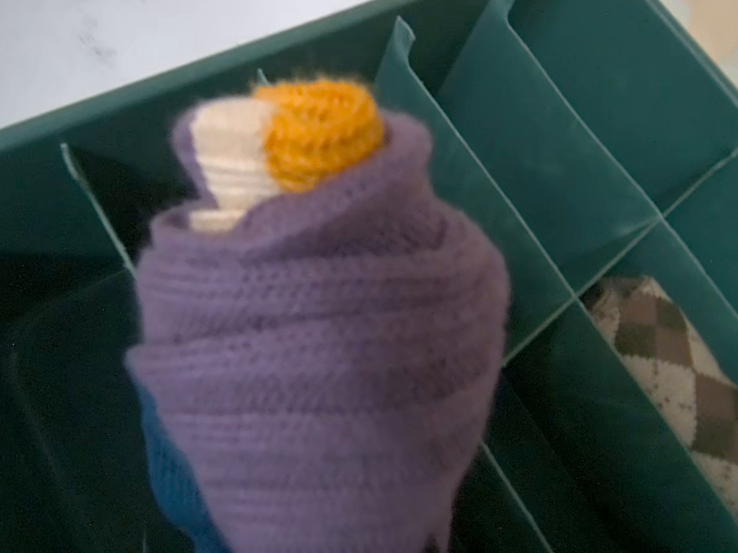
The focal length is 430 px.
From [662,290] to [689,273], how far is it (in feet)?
0.04

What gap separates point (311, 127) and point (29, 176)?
0.339ft

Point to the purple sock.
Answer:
(319, 350)

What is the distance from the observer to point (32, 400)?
157mm

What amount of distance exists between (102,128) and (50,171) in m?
0.02

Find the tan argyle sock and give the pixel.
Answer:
(691, 396)

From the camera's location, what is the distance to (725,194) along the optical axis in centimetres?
20.1

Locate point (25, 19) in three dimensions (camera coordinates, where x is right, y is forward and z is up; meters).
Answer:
(-0.166, 0.187, 0.116)

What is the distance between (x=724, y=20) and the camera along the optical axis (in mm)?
346

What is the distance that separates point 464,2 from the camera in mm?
175

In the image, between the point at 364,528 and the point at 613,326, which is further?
the point at 613,326

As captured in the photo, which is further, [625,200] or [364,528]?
[625,200]

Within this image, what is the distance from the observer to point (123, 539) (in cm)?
15.7

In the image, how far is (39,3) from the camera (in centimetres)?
19.1

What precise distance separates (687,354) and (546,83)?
4.60 inches

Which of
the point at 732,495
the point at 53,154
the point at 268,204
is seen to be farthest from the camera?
the point at 732,495

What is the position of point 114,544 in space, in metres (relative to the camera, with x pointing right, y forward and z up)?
(-0.093, 0.156, -0.091)

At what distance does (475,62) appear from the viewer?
0.659 ft

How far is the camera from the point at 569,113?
0.612 ft
